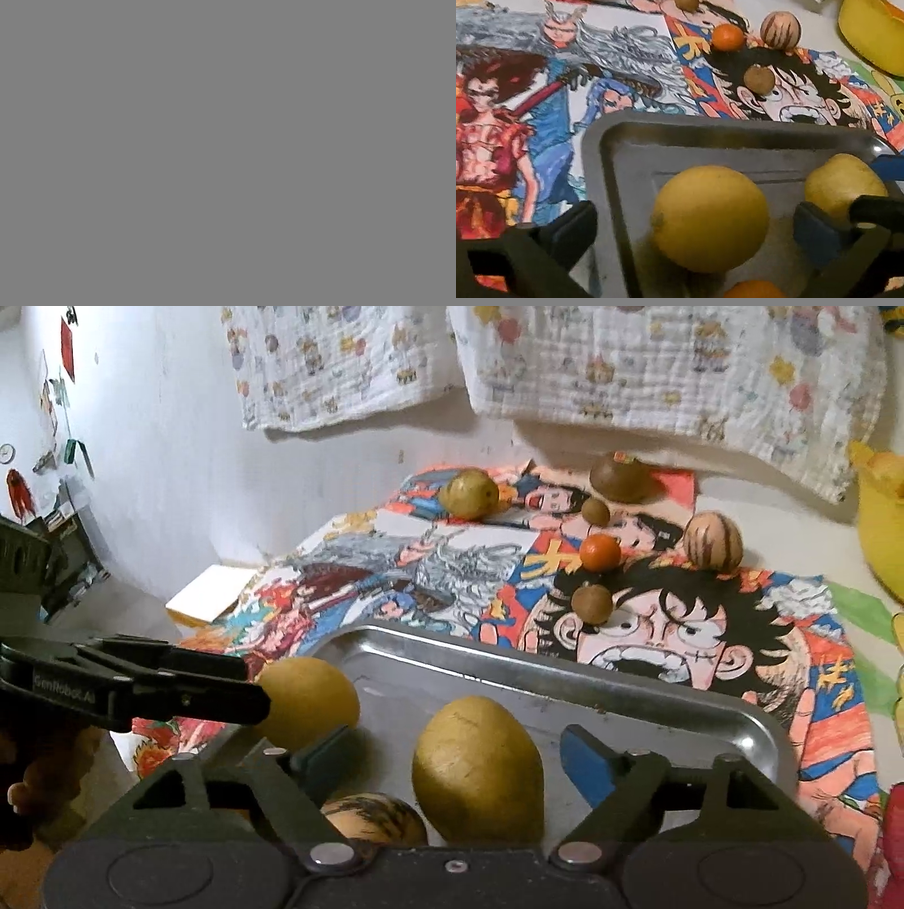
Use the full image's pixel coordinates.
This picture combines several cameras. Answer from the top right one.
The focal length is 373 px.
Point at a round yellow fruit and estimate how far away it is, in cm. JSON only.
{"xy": [710, 218], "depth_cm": 16.5}
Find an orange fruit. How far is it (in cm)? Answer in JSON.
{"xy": [755, 295], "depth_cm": 15.8}
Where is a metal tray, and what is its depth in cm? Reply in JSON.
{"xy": [742, 143], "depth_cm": 28.5}
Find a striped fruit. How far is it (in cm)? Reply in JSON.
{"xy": [781, 30], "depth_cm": 42.6}
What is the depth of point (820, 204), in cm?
22.5
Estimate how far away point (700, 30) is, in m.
0.411
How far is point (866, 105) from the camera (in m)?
0.415
